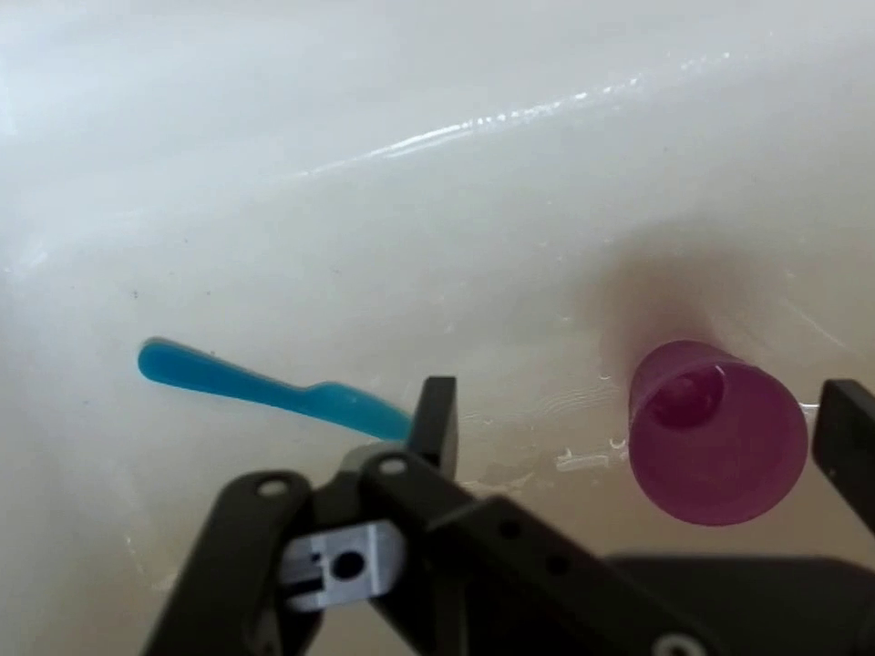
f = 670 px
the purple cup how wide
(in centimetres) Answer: 8.5 cm
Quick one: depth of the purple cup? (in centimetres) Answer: 34.2 cm
